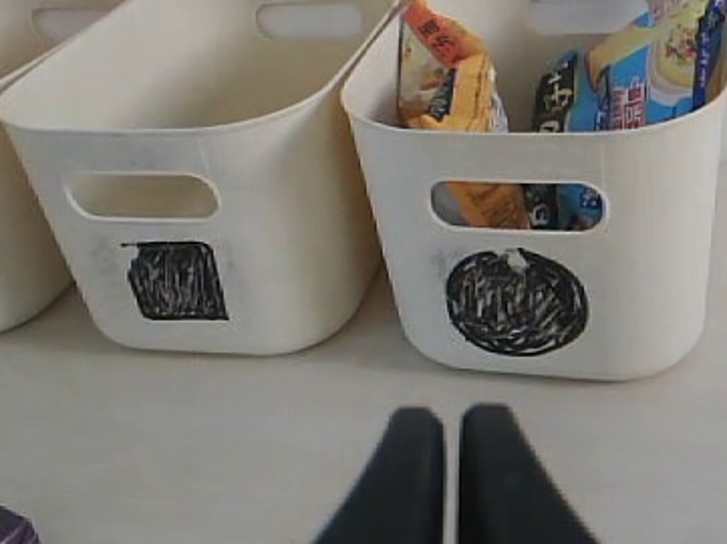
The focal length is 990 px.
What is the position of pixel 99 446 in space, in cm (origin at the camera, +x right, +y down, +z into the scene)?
(-12.8, 8.4, 51.0)

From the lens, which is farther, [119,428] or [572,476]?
[119,428]

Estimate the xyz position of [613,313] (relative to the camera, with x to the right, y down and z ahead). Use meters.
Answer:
(0.114, 0.019, 0.447)

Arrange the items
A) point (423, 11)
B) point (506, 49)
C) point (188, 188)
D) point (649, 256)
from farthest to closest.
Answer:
point (506, 49)
point (423, 11)
point (188, 188)
point (649, 256)

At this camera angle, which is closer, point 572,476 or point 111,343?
point 572,476

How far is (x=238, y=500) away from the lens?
1.514 ft

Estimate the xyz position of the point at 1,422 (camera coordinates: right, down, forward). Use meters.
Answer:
(-0.184, 0.076, 0.539)

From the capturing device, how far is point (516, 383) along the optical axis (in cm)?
49.1

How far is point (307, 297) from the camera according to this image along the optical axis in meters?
0.52

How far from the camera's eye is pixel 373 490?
9.5cm

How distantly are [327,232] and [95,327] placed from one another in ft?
0.56

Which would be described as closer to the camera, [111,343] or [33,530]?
[33,530]

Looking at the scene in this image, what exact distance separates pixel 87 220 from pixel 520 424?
0.764ft

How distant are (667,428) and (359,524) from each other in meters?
0.39

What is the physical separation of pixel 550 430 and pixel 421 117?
0.16 metres

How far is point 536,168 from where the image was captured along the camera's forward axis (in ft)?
1.33

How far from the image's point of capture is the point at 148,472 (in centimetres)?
48.7

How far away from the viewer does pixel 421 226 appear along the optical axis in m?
0.45

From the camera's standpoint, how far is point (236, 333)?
1.752 feet

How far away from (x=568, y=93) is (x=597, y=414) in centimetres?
20.6

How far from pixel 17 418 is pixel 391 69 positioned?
26.4 centimetres

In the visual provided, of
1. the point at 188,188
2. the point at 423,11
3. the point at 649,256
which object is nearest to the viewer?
the point at 649,256

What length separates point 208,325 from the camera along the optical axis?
534 millimetres
